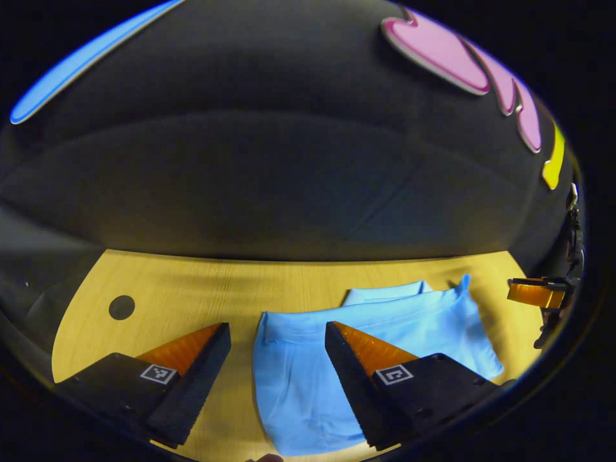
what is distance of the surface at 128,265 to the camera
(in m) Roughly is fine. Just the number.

0.27

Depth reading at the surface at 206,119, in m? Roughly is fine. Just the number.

0.11

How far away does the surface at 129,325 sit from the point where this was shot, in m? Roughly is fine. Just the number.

0.18

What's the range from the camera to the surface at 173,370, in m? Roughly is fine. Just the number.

0.06

